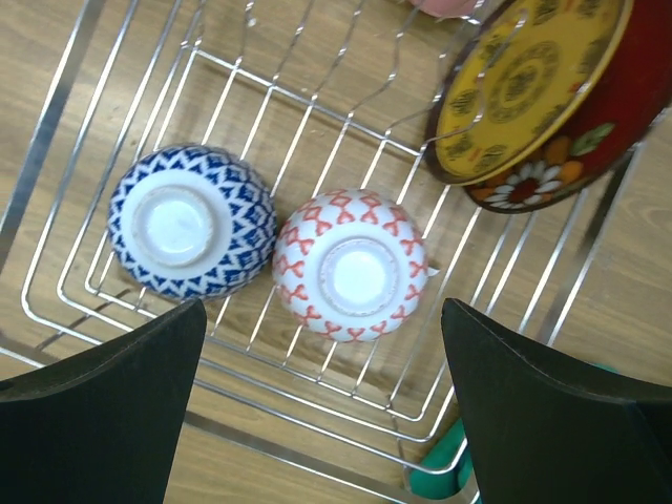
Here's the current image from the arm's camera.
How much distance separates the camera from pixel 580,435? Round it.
Looks like 6 cm.

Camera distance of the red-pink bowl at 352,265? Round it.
About 26 cm from the camera.

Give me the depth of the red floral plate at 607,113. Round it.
Somewhere near 22 cm.

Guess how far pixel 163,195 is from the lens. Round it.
Depth: 25 cm.

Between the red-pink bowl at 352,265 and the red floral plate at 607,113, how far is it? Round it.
Around 17 cm, point to point.

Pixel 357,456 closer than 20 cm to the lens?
no

